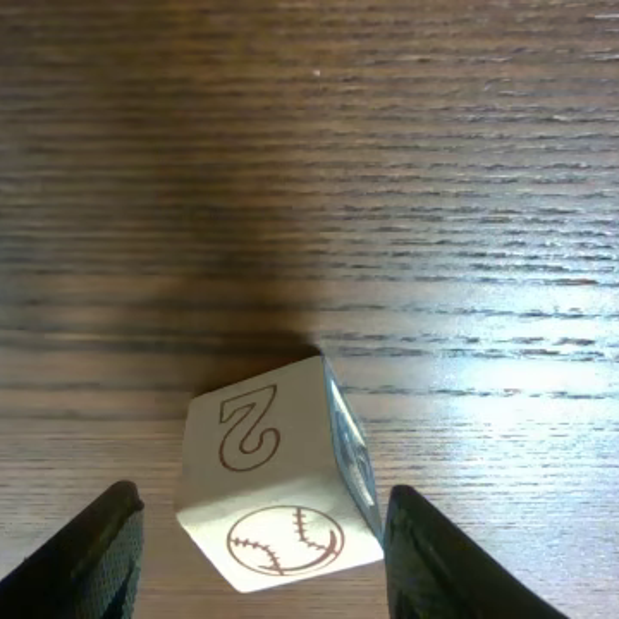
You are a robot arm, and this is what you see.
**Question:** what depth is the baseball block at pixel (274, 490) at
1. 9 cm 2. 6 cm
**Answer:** 1

